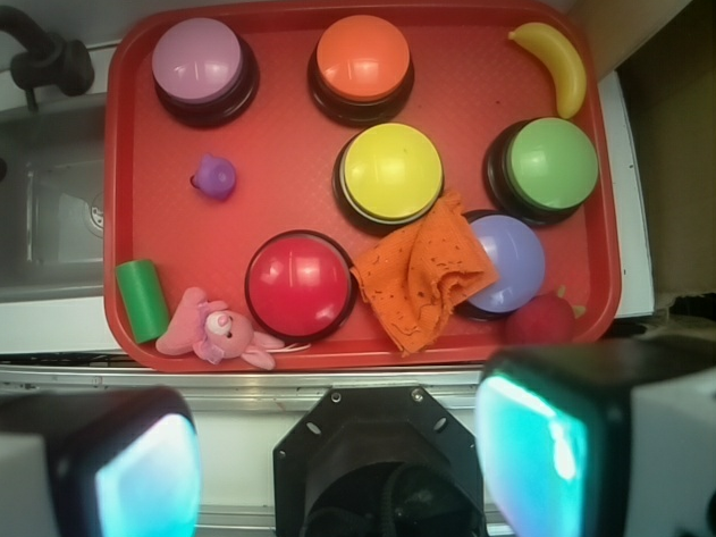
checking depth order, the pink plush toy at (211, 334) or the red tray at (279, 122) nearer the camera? the pink plush toy
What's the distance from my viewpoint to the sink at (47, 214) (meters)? 0.294 meters
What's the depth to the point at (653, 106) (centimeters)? 31.8 centimeters
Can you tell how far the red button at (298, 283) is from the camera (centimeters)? 26.3 centimeters
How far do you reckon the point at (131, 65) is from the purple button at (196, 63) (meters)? 0.075 meters
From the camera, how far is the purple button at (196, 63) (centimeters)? 27.6 centimeters
